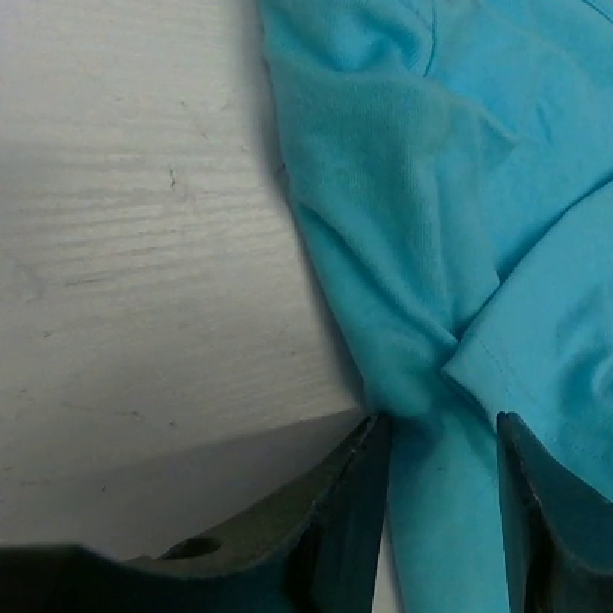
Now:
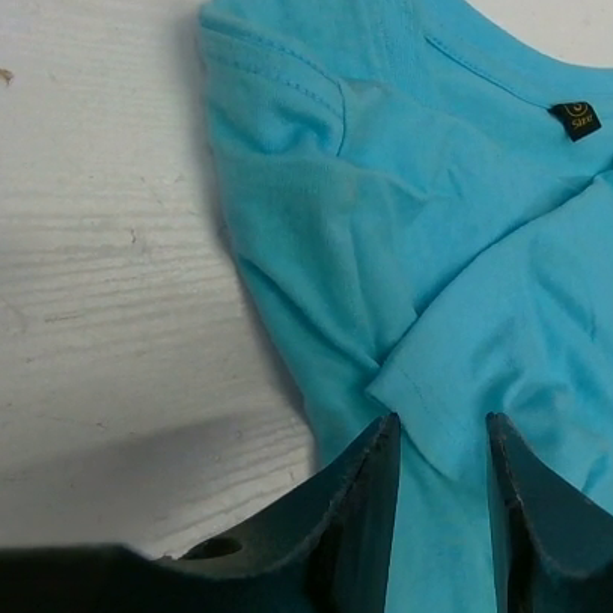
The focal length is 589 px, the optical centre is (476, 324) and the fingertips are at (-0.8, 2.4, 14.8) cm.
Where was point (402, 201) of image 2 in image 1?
[490, 141]
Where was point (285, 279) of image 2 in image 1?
[354, 234]
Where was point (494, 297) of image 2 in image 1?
[581, 261]
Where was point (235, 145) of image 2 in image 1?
[301, 58]
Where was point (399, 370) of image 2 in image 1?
[481, 345]
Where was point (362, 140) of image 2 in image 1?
[448, 63]
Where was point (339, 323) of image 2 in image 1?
[413, 289]
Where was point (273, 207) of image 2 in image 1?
[345, 141]
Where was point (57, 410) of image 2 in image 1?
[83, 397]
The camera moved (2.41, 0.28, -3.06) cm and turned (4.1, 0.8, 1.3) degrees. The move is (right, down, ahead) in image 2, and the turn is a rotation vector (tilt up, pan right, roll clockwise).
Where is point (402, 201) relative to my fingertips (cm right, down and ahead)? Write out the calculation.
In image 1: (490, 141)
Lens distortion: small
With the camera's turn undone = (490, 141) rotated by (-4.1, -0.8, -1.3) degrees = (478, 186)
Shift in x = 478 - 402 = 76 px
Pixels from centre = 478 - 476 = 2 px
Depth = (focal length · move right - pixels from centre · move ahead) / shift = (589 · 2.41 - 2 · (-3.06)) / 76 = (1419.49 - (-6.12)) / 76 = 1425.61 / 76 = 18.8 cm
Right of the camera = (x - centre x) · depth / focal length = (402 - 476) · 18.8 / 589 = -2.4 cm
Down from the camera = (y - centre y) · depth / focal length = (201 - 324) · 18.8 / 589 = -3.9 cm
Offset = (right, down, depth) - fingertips = (-2.4, -3.9, 18.8) - (-0.8, 2.4, 14.8) = (-1.6, -6.3, 4.0) cm
Between the fingers? no
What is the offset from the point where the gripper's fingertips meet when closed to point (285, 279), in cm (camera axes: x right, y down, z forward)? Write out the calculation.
In image 1: (354, 234)
Lens distortion: small
With the camera's turn undone = (354, 234) rotated by (-4.1, -0.8, -1.3) degrees = (345, 279)
Shift in x = 345 - 285 = 60 px
Pixels from centre = 345 - 476 = -131 px
Depth = (focal length · move right - pixels from centre · move ahead) / shift = (589 · 2.41 - (-131) · (-3.06)) / 60 = (1419.49 - 400.86) / 60 = 1018.63 / 60 = 17.0 cm
Right of the camera = (x - centre x) · depth / focal length = (285 - 476) · 17.0 / 589 = -5.5 cm
Down from the camera = (y - centre y) · depth / focal length = (279 - 324) · 17.0 / 589 = -1.3 cm
Offset = (right, down, depth) - fingertips = (-5.5, -1.3, 17.0) - (-0.8, 2.4, 14.8) = (-4.7, -3.7, 2.2) cm
Between the fingers? no
